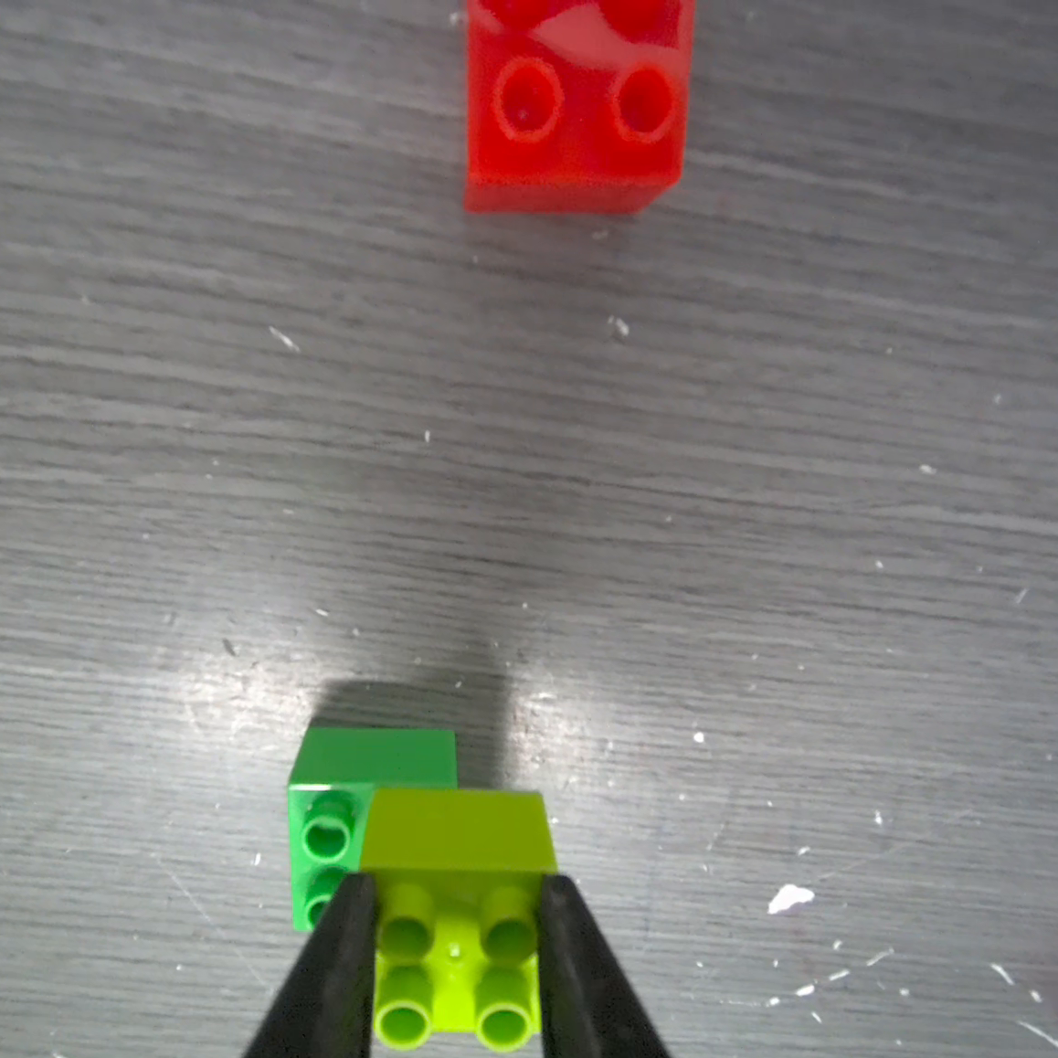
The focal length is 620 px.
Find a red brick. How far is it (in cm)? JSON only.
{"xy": [576, 112], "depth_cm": 8.8}
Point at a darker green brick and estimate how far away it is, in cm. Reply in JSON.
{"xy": [365, 759], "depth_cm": 12.1}
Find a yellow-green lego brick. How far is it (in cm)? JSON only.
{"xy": [459, 834], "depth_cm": 10.0}
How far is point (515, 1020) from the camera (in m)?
0.097
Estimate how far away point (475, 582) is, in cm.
12.4
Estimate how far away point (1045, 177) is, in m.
0.111
